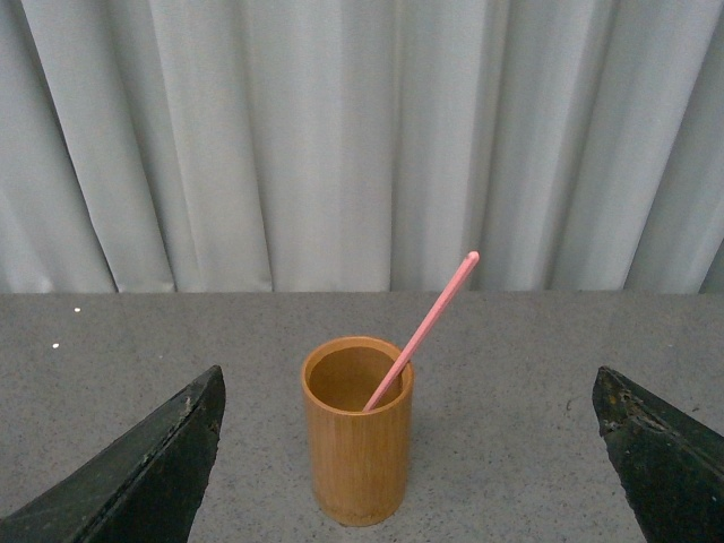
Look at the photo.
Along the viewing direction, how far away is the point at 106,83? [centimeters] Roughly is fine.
Roughly 50 centimeters from the viewpoint.
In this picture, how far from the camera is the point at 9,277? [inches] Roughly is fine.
That's 25 inches.
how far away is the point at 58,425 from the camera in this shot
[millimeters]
439 millimeters from the camera.
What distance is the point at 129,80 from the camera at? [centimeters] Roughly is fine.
That's 53 centimeters.
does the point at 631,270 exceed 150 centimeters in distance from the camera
No.
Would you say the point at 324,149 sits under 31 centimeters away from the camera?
No.
